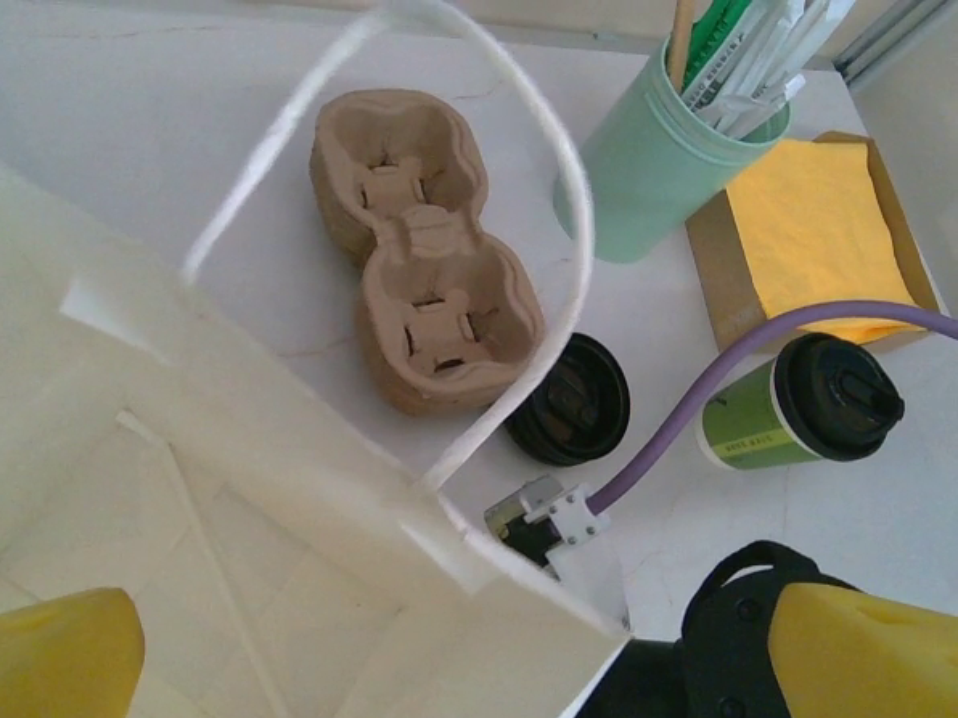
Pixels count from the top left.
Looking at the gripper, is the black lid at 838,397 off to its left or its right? Right!
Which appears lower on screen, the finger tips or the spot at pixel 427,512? The finger tips.
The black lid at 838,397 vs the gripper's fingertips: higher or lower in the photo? Higher.
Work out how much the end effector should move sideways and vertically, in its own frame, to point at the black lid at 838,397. 24.9 centimetres right / 11.0 centimetres down.
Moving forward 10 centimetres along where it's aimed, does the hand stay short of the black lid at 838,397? Yes.
